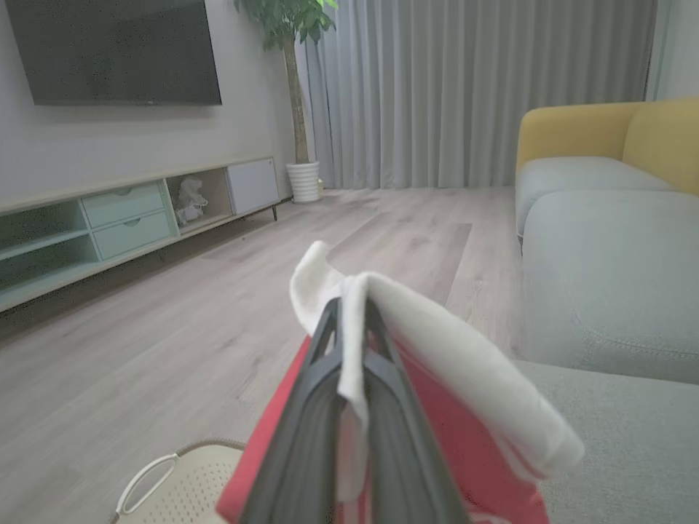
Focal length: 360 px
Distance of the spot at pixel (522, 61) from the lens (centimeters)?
Maybe 315 cm.
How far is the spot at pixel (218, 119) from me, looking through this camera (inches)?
Estimated at 107 in.
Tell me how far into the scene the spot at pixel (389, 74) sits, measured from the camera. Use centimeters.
360 cm or so.
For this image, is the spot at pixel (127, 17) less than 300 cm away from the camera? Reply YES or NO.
YES
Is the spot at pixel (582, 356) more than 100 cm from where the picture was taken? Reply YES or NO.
NO
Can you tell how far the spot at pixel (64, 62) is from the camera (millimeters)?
1608 mm or so.
